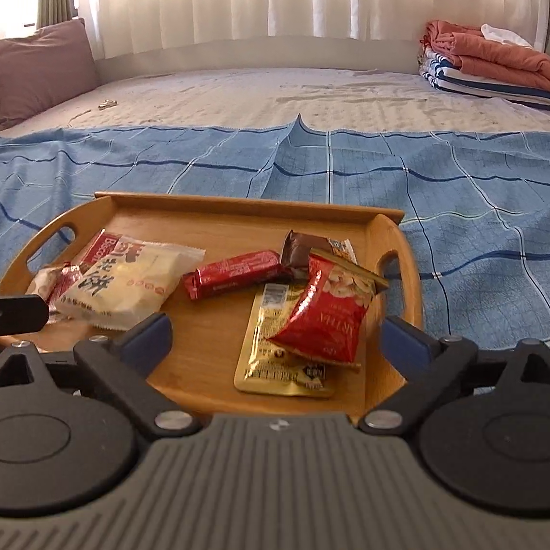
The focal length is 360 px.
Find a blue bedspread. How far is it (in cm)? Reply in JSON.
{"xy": [502, 237], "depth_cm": 32.4}
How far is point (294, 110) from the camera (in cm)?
81.9
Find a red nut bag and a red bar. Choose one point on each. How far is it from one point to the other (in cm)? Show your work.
Red nut bag: pixel (328, 309), depth ~ 22.1 cm
Red bar: pixel (237, 273), depth ~ 28.6 cm
Difference in the image plane ~ 6.7 cm
Depth difference = 28.6 - 22.1 = 6.5 cm
Distance = sqrt(difference in the image plane**2 + depth difference**2) = sqrt(6.7**2 + 6.5**2) = 9.3 cm
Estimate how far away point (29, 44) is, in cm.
105.9
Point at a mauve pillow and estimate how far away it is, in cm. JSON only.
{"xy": [34, 68], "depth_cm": 110.8}
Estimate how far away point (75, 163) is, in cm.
57.5
